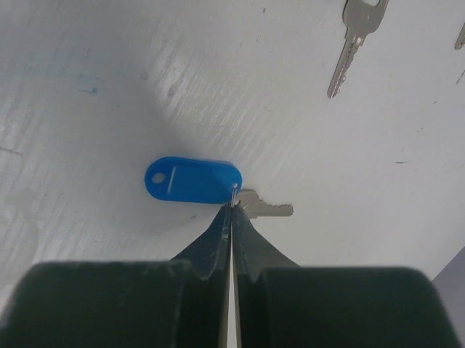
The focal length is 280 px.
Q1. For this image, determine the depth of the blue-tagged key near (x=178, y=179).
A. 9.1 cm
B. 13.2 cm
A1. B. 13.2 cm

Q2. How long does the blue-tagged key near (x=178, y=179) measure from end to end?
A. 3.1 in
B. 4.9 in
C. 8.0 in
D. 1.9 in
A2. D. 1.9 in

